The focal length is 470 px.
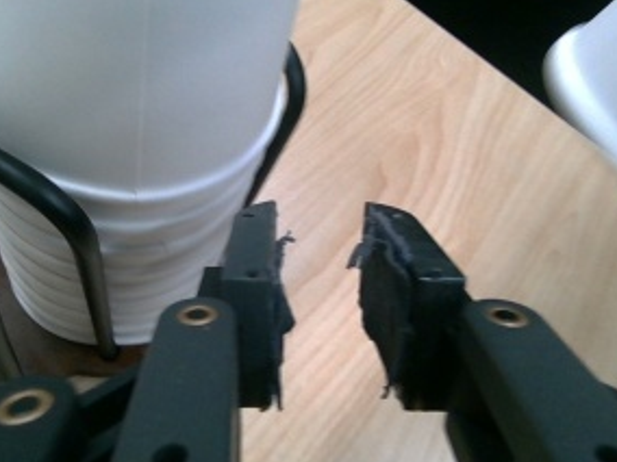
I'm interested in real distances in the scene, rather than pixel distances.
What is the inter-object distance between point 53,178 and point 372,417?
0.616ft

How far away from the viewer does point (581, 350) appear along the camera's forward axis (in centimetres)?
30.3

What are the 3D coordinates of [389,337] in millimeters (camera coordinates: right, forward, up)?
(15, 89, -20)

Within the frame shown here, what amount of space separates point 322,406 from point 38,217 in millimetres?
159

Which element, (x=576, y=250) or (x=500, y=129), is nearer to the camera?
(x=576, y=250)

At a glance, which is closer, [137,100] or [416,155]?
[137,100]

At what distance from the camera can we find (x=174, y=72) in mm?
86

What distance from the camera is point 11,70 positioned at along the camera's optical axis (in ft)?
0.26

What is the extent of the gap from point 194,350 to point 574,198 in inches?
15.40

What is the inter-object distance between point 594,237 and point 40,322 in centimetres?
37.1

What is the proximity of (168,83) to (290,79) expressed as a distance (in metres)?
0.07

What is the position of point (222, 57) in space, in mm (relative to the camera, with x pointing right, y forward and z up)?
(-16, 89, 33)

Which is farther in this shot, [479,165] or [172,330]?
[479,165]

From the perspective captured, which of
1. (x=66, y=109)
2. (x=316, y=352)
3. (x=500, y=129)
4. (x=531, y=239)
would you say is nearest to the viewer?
(x=66, y=109)

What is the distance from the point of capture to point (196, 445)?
4.9cm

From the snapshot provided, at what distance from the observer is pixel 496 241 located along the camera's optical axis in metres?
0.33

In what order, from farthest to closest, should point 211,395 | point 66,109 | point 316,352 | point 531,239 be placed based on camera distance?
1. point 531,239
2. point 316,352
3. point 66,109
4. point 211,395

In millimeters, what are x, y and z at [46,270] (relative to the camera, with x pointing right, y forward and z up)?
(-81, 140, -12)

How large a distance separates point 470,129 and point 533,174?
60mm

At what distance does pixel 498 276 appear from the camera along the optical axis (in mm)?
310

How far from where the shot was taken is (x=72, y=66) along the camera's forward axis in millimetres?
79

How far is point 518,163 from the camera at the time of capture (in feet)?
1.25

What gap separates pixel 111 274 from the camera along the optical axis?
134 mm
